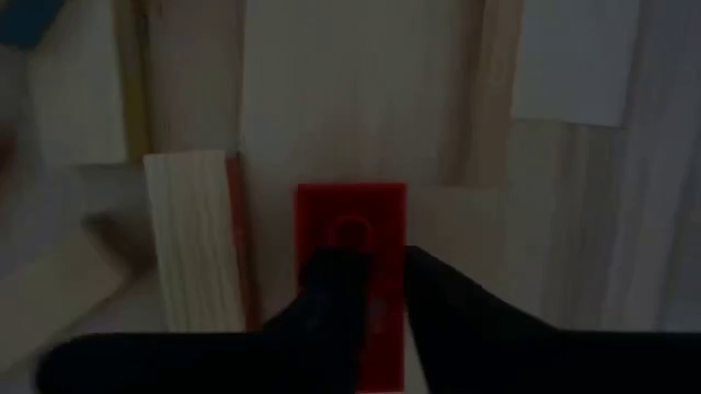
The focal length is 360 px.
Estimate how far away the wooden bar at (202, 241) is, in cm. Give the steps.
Real size ≈ 2.7 cm
Edge pixels: (156, 248), (250, 235)
Size in pixels = sqrt((250 - 156)^2 + (248 - 235)^2) = 95 px
Depth = focal length * real size / size in pixels = 360 * 2.7 / 95 = 10.2 cm
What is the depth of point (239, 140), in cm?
11.3
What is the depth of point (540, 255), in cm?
12.5
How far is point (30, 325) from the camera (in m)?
0.11
